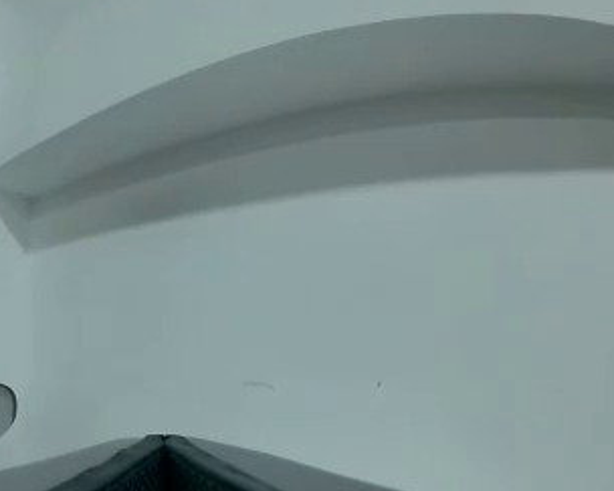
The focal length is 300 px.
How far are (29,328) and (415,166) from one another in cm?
86.4

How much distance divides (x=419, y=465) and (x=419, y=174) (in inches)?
16.79

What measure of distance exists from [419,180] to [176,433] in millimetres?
569

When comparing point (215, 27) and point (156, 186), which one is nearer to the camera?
point (215, 27)

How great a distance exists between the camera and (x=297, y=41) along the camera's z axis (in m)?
0.403

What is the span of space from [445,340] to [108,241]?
620mm

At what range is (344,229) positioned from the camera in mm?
499

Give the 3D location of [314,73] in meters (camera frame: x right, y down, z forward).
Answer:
(0.026, -0.265, 0.473)

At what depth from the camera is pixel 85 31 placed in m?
0.477

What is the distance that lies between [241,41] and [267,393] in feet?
1.706

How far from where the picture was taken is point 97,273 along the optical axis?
1.675ft

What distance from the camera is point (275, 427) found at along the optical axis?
1.388ft

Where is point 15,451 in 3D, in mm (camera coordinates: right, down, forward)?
(-629, 491, 382)

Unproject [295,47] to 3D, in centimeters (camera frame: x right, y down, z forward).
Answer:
(0.3, -27.7, 41.4)

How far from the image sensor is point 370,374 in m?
0.440

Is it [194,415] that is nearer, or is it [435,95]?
[194,415]

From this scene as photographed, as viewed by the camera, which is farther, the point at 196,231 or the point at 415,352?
the point at 196,231

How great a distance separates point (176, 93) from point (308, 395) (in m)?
0.507

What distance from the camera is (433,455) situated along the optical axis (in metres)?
0.404

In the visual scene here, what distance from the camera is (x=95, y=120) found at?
1.388 feet

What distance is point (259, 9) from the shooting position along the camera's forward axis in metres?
0.420
